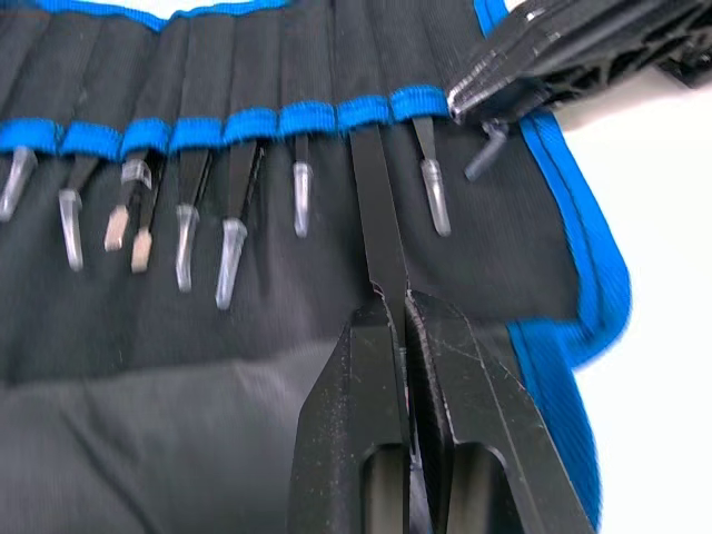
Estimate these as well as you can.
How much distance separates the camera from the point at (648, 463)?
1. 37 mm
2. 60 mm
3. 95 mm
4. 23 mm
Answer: 3
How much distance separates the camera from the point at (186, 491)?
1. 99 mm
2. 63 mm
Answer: 1
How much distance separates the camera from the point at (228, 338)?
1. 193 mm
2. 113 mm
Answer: 2
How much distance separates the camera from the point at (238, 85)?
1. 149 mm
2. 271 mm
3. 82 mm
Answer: 1
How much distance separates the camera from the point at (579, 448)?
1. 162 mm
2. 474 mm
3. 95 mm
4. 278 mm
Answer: 3
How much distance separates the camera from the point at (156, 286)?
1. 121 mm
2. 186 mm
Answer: 1
